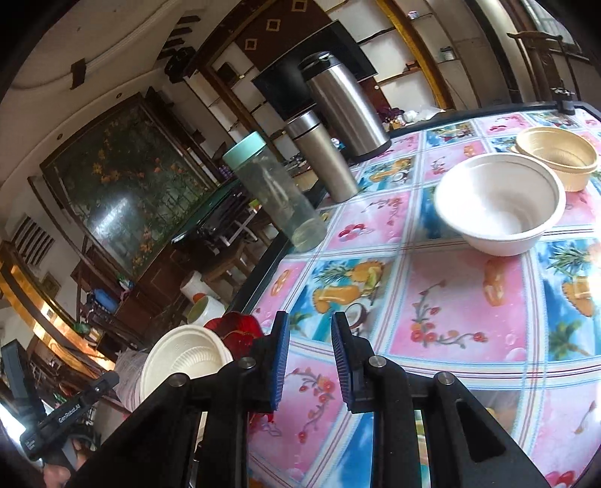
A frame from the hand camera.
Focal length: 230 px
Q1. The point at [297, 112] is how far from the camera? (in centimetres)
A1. 225.0 cm

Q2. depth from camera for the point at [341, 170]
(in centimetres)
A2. 41.1 cm

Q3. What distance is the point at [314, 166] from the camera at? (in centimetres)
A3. 40.8 cm

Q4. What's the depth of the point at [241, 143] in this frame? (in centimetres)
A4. 28.2 cm

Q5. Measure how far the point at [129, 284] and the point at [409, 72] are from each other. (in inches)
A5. 146.0 in

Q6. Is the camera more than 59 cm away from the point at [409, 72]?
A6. yes

